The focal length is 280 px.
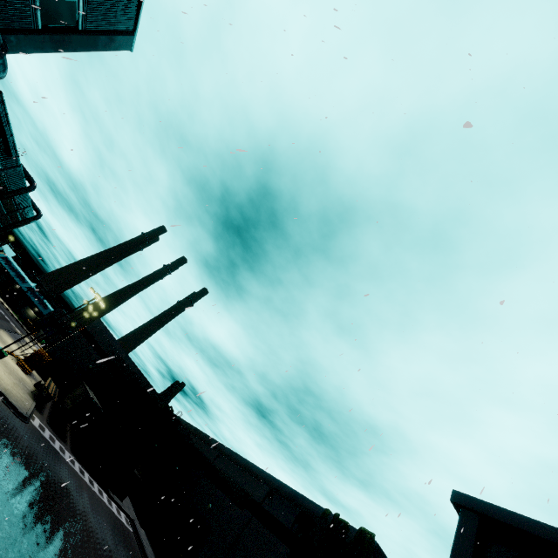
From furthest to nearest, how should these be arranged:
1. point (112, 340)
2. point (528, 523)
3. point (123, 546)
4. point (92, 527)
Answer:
point (112, 340)
point (123, 546)
point (92, 527)
point (528, 523)

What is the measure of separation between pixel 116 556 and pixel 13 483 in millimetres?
10039

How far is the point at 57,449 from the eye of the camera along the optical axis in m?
24.7

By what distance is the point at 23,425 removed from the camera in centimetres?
2142

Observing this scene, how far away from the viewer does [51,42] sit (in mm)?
11812

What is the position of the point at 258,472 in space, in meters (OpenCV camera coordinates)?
(-2.09, 19.74, 28.52)

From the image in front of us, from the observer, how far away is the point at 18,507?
42.5ft

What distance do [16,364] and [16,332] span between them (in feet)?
111

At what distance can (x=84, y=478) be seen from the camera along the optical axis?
2556cm

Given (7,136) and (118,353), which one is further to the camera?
(118,353)

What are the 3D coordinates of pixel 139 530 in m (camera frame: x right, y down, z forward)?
(-14.02, 25.36, 28.12)

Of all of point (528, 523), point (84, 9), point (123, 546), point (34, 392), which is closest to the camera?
point (84, 9)

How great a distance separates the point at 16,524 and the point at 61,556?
304 cm

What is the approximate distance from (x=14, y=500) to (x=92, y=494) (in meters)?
14.4

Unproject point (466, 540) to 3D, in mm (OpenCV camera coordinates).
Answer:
(10626, 14836, 15852)

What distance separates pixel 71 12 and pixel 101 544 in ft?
96.1

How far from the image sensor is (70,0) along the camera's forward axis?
1108 cm

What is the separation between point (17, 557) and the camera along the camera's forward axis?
1055 centimetres

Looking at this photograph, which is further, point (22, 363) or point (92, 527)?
point (22, 363)

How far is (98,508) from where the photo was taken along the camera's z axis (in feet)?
74.8

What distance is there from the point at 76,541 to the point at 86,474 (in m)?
14.6

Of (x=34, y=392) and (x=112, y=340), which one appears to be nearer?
(x=34, y=392)

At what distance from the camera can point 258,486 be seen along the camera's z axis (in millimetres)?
27234
